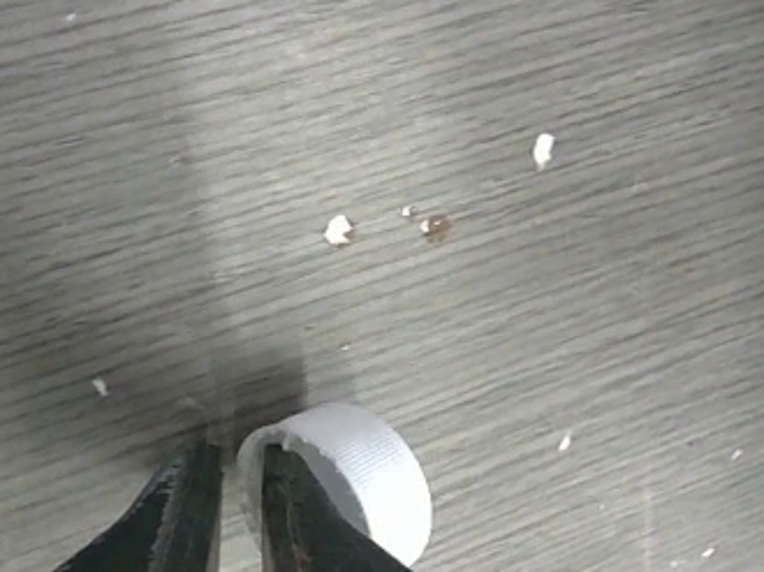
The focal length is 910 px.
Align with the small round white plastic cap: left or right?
right

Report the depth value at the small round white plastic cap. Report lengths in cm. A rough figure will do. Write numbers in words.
fourteen centimetres

